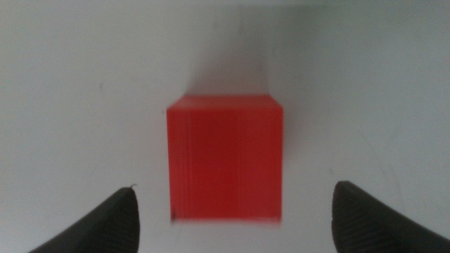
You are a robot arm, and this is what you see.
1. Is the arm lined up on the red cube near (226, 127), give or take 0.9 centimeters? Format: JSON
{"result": false}
